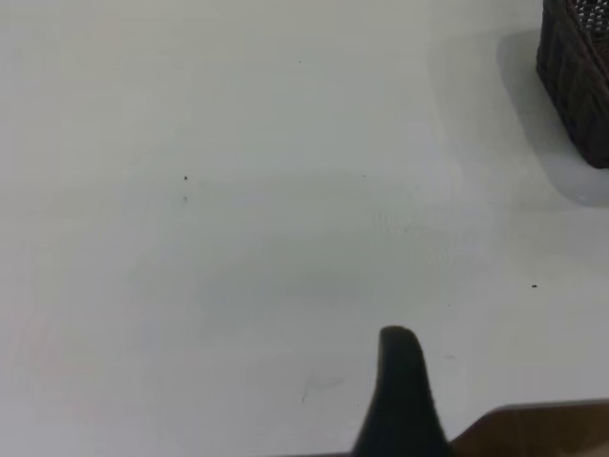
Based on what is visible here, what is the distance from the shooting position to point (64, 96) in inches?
21.50

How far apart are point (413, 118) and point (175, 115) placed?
21.7 centimetres

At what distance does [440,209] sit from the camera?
489 mm

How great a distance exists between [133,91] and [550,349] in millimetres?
422

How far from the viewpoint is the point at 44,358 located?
1.421ft

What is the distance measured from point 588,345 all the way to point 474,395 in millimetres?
96

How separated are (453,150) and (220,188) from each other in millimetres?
207

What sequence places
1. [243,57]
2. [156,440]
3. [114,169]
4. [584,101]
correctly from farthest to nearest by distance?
[243,57] > [114,169] > [584,101] > [156,440]

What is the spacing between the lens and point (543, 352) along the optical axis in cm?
43.1

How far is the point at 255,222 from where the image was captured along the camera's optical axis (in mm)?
485

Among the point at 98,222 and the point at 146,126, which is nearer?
the point at 98,222

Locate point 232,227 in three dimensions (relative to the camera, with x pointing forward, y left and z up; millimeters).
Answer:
(482, 65, 7)

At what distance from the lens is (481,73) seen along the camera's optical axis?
55.7 centimetres

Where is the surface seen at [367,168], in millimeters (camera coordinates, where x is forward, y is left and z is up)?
(509, -50, 59)

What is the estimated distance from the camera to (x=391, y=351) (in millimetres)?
115

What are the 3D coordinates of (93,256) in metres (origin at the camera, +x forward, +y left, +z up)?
(0.471, 0.174, -0.017)

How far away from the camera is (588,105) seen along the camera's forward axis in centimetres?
45.9

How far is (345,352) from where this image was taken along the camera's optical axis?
16.99 inches

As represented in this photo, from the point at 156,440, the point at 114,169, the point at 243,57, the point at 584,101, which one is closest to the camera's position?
the point at 156,440

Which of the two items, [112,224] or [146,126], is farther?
[146,126]

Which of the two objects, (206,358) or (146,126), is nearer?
(206,358)

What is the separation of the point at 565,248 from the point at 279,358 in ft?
0.802

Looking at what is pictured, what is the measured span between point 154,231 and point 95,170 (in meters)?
0.083
